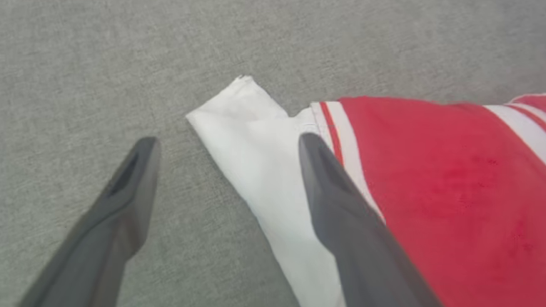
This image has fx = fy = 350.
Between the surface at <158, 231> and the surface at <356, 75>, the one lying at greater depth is the surface at <356, 75>.
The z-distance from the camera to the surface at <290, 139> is 19 centimeters.
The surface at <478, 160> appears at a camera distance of 19 centimeters.
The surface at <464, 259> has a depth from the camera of 17 centimeters.
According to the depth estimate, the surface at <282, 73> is 21 centimeters from the camera.
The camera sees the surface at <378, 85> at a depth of 21 centimeters.
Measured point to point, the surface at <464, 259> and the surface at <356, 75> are 11 centimeters apart.
